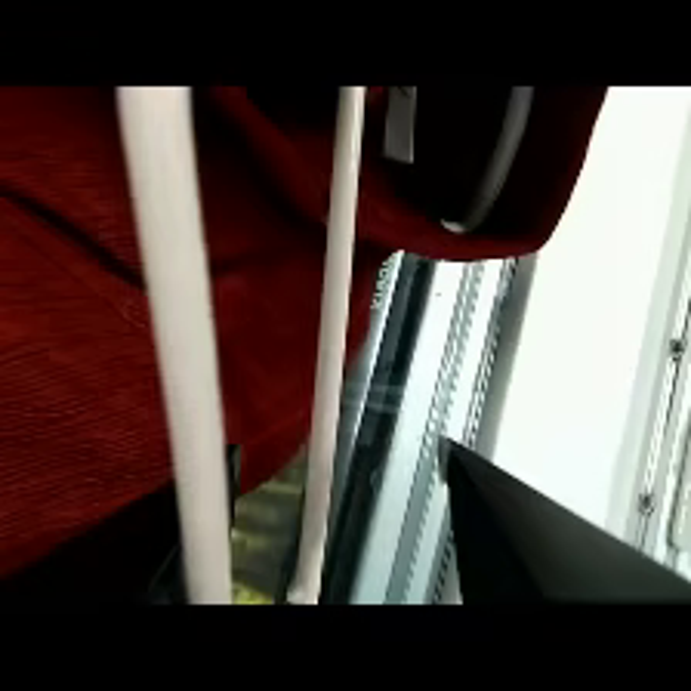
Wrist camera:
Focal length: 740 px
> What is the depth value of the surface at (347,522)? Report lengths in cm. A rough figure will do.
Approximately 29cm.
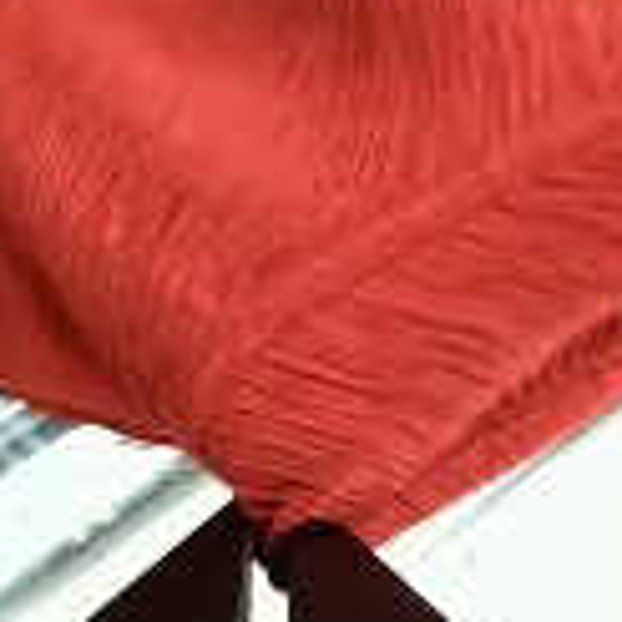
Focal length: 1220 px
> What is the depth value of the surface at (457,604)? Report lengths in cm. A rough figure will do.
Approximately 47cm.
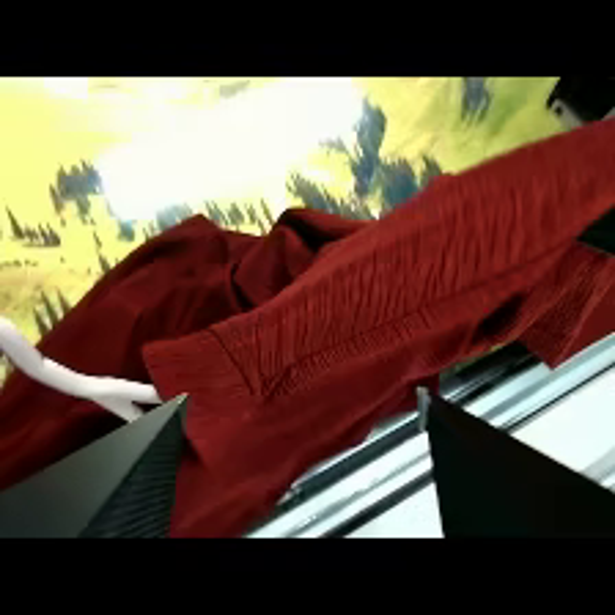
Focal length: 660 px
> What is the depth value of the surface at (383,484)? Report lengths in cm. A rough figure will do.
Approximately 58cm.
